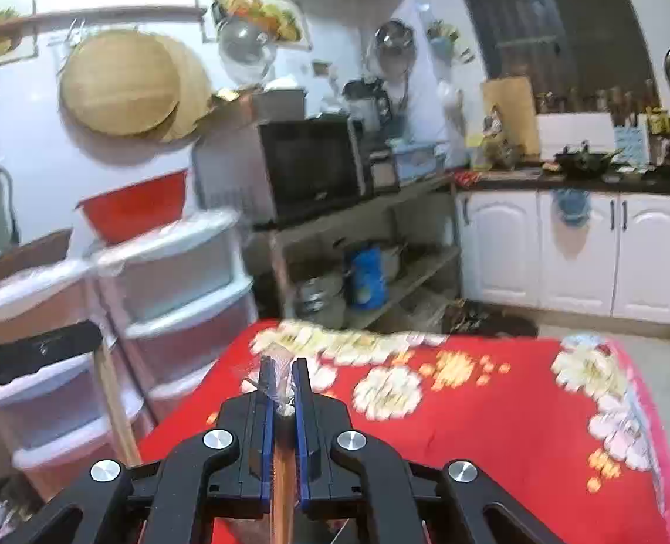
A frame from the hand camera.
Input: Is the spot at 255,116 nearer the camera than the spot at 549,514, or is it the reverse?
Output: spot at 549,514
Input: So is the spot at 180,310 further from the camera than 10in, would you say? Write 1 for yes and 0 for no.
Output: 1
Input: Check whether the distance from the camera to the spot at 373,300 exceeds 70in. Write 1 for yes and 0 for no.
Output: 0
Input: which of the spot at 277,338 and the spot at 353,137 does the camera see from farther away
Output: spot at 353,137
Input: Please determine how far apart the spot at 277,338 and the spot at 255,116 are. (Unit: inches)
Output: 21.9
